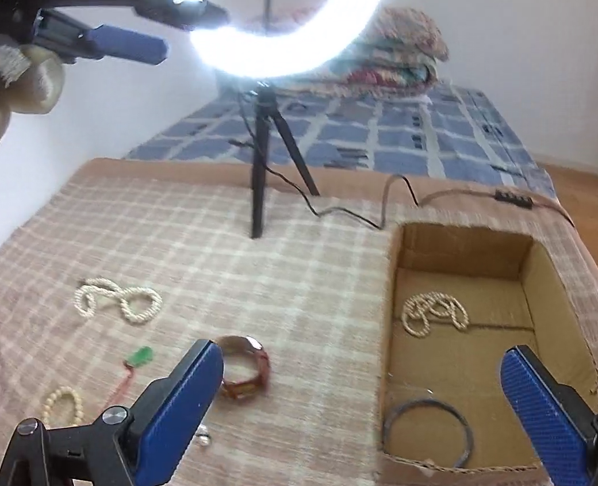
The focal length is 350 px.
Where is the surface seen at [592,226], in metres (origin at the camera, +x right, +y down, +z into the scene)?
(1.081, -0.061, 0.986)

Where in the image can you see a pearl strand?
(434,314)

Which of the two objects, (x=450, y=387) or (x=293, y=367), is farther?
(x=293, y=367)

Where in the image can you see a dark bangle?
[428, 432]

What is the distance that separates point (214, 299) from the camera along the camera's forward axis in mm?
380

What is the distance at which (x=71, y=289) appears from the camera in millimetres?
399

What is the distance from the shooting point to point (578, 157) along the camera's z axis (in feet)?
4.391

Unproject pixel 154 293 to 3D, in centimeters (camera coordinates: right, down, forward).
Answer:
(-16.9, 5.7, 38.5)

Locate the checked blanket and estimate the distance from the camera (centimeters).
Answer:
(270,279), 40.2 centimeters

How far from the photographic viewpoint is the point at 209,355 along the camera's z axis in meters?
0.102

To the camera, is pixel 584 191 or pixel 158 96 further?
pixel 584 191

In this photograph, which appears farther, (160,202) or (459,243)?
(160,202)

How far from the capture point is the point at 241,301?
1.237 feet

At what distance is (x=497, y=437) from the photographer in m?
0.218

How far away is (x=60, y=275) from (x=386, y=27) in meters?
1.038

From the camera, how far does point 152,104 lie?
0.884 meters

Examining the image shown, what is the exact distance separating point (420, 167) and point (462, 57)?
41.16 inches

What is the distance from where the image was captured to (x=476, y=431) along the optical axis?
0.747ft

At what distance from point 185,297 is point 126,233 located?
0.188 m

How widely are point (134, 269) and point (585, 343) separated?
500 mm
